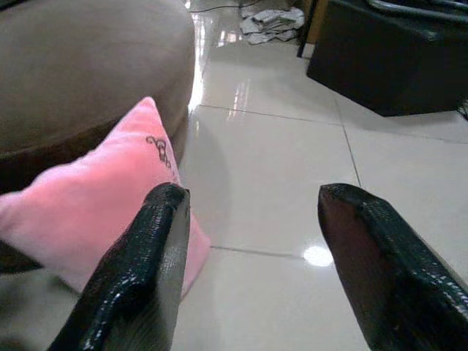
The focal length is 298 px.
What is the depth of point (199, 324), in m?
0.582
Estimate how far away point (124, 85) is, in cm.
46.0
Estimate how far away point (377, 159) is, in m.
0.927
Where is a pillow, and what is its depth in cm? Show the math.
Position in the image: (95, 204)
Opposite edges: (25, 253), (172, 154)
Apparent size = sqrt((172 - 25)^2 + (253 - 154)^2) = 177 px
Physical size ≈ 23.2 cm
Depth = focal length * physical size / apparent size = 298 * 23.2 / 177 = 39.1 cm
